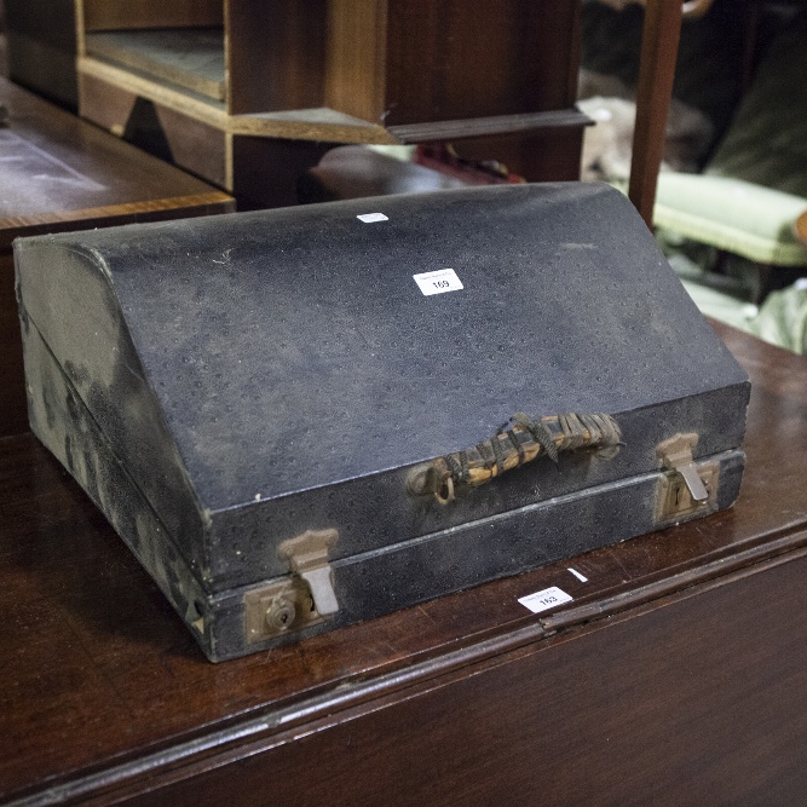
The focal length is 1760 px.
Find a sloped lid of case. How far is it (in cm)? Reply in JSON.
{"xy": [392, 338], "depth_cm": 127.7}
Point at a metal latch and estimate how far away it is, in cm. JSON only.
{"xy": [313, 565], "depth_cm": 120.2}
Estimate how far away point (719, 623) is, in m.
1.371
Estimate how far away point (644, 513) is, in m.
1.366
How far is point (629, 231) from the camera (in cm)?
143.6
